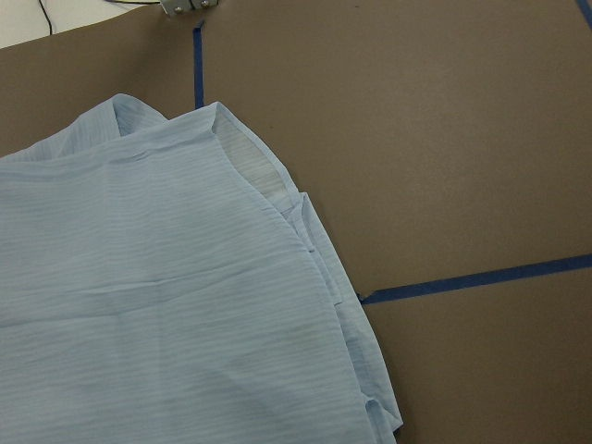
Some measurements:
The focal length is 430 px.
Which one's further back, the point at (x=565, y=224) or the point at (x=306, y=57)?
point at (x=306, y=57)
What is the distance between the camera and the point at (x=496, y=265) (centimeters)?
33.7
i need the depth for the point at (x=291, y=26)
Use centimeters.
47.9
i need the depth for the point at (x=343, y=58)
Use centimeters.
44.8
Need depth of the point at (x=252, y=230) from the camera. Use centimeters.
38.3
